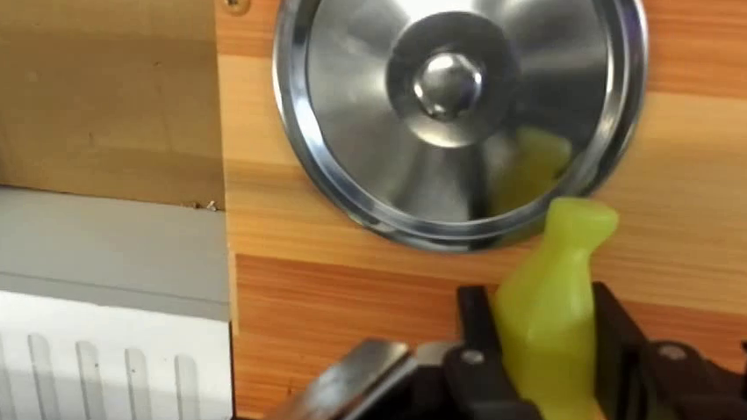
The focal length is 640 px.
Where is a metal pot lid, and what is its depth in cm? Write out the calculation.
Position in the image: (461, 71)
Edge pixels: (277, 95), (642, 95)
Apparent span = 642 − 277 = 365 px
Actual span ≈ 10.0 cm
Distance from the camera = focal length × actual span / apparent span = 640 × 10.0 / 365 = 17.5 cm
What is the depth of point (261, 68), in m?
0.183
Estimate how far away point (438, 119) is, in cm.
17.8
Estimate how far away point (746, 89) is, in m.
0.167
